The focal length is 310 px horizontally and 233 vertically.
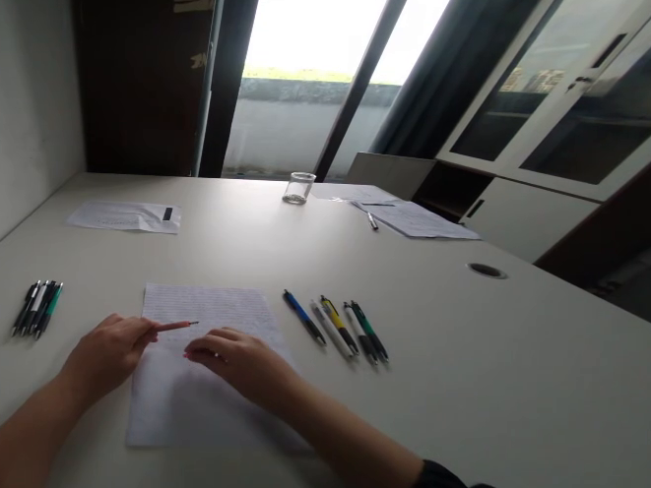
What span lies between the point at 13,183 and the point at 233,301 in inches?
23.81

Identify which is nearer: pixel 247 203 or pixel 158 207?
pixel 158 207

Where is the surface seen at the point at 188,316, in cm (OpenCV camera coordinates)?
(-19.6, 15.5, 45.6)

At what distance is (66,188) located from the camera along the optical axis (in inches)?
29.60

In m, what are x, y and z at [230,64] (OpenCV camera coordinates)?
(-0.471, -1.357, 1.662)

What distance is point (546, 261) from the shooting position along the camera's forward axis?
1964 millimetres

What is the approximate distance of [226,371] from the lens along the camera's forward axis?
35.1 centimetres

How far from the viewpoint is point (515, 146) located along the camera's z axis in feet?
6.52

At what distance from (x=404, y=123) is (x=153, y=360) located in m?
2.31

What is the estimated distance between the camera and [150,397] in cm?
31.8

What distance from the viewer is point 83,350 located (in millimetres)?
274

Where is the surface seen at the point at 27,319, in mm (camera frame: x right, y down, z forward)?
(-400, 157, 322)

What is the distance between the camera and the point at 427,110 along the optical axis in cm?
223.2

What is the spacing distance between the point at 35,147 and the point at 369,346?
919mm

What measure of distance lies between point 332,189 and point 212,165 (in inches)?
46.22

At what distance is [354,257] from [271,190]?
1.624ft

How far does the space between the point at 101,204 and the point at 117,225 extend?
0.581 feet

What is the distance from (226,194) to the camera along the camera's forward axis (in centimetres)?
98.7

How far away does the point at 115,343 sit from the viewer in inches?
11.38
